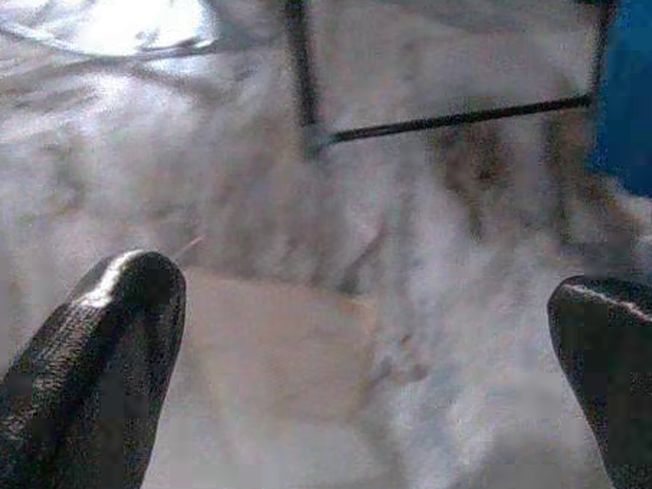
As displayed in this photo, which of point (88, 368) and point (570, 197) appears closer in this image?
point (88, 368)

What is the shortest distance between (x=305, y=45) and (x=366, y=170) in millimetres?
238

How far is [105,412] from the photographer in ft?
0.23

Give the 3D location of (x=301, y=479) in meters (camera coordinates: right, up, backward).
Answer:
(-0.031, -0.294, -0.716)

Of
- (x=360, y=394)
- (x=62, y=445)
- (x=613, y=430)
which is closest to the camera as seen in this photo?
(x=62, y=445)

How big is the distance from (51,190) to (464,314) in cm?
73.1

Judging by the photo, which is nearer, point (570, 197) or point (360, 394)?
point (360, 394)

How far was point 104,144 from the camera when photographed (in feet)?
3.58

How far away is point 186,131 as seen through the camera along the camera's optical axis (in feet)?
3.64

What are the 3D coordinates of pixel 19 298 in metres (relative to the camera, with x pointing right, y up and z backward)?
(-0.465, -0.082, -0.879)

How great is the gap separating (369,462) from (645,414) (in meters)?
0.70

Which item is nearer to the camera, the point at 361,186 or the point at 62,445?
the point at 62,445

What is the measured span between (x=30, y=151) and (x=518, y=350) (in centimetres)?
92.2

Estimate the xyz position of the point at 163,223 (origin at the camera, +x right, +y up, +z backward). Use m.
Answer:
(-0.270, 0.035, -0.966)

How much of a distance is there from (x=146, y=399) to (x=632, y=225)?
1.01 m

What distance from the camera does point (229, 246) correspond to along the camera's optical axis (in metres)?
0.93

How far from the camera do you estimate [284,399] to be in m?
0.78

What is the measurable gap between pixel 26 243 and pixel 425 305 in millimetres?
646

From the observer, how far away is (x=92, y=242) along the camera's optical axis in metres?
0.94

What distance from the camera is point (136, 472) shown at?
83mm

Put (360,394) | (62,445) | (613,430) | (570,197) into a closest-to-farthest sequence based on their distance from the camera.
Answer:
(62,445)
(613,430)
(360,394)
(570,197)

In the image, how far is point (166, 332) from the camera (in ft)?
0.29

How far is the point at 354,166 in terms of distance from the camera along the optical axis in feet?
3.42
